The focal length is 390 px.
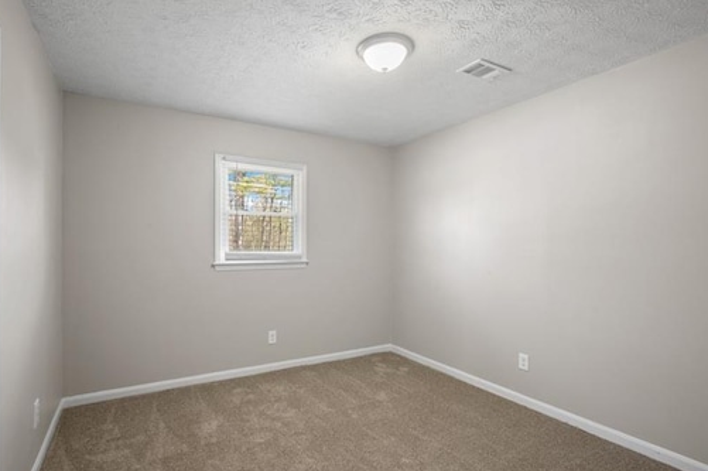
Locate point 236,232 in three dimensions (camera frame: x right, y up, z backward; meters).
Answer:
(-1.20, 0.03, -3.85)

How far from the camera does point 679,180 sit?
8.18 feet

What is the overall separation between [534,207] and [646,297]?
100 centimetres

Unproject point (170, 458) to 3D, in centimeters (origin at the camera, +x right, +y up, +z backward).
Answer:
(-113, -137, -229)

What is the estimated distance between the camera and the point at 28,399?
1.98m

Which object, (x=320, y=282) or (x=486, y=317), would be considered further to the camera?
(x=320, y=282)

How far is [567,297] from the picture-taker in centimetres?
305

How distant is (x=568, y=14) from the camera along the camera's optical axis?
2162 mm

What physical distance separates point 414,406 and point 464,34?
2.72 m

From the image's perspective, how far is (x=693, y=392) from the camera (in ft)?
7.87

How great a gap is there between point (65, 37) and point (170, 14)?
76 cm

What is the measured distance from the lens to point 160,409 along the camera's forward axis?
9.66ft

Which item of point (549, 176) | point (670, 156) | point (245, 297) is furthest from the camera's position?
point (245, 297)

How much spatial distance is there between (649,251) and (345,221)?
2751 millimetres

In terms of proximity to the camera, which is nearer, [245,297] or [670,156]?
[670,156]

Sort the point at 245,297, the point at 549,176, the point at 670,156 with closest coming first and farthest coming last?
the point at 670,156, the point at 549,176, the point at 245,297

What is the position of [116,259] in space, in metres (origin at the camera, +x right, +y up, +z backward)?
(-2.03, -0.21, -3.17)

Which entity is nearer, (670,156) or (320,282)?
(670,156)

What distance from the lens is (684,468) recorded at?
2391 mm

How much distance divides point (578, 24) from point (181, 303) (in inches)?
140

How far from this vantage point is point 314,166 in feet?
13.9

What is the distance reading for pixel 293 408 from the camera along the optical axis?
10.1 feet

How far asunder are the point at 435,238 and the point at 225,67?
8.66ft
